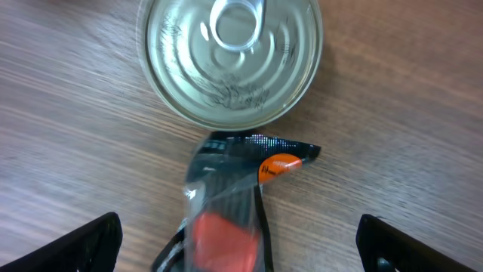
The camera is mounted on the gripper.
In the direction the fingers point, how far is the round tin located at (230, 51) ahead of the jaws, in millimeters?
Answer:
38
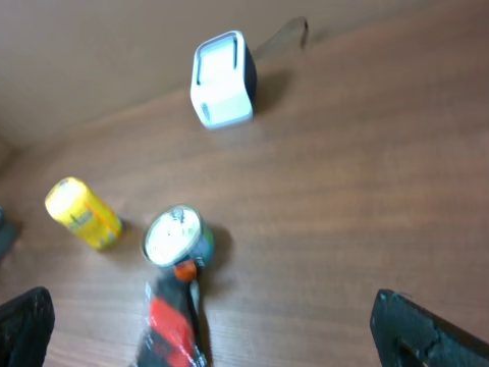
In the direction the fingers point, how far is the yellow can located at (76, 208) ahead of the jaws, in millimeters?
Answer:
281
